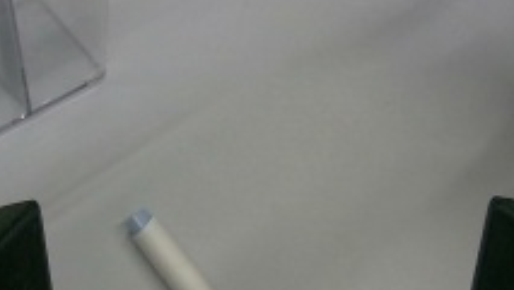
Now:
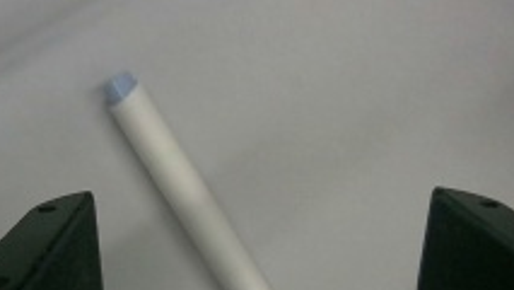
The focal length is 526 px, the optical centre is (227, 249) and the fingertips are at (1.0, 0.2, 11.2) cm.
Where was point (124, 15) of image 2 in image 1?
[140, 170]
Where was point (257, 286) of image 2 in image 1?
out of view
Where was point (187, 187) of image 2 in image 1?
[194, 288]
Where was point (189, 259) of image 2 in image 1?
out of view
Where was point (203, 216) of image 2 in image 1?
out of view
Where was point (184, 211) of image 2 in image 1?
out of view
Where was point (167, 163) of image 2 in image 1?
[179, 272]
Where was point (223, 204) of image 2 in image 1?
out of view
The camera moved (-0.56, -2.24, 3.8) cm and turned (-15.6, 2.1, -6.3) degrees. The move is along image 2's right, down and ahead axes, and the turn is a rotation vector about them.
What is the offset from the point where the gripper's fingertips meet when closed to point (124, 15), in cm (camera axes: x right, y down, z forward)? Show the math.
In image 1: (140, 170)
Lens distortion: small
With the camera's turn undone = (140, 170) rotated by (15.6, -2.1, 6.3) degrees = (130, 1)
Parallax in y = 1 - 15 = -14 px
Pixels from centre = 1 - 249 = -248 px
Depth = (focal length * move down - pixels from centre * move ahead) / parallax = (526 * (-2.24) - (-248) * 3.8) / (-14) = (-1178.24 - (-942.4)) / (-14) = -235.84 / (-14) = 16.8 cm
Right of the camera = (x - centre x) * depth / focal length = (124 - 227) * 16.8 / 526 = -3.3 cm
Down from the camera = (y - centre y) * depth / focal length = (15 - 249) * 16.8 / 526 = -7.5 cm
Offset = (right, down, depth) - fingertips = (-3.3, -7.5, 16.8) - (1.0, 0.2, 11.2) = (-4.3, -7.7, 5.6) cm
Is that point where the fingertips would close? no
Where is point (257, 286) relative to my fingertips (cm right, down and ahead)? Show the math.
In image 1: out of view, so can't triangulate
Depth: about 16.9 cm
Right of the camera = (x - centre x) * depth / focal length = (257 - 227) * 16.9 / 526 = 1.0 cm
Down from the camera = (y - centre y) * depth / focal length = (286 - 249) * 16.9 / 526 = 1.2 cm
Offset = (right, down, depth) - fingertips = (1.0, 1.2, 16.9) - (1.0, 0.2, 11.2) = (0.0, 1.0, 5.7) cm
Is that point where the fingertips would close? no
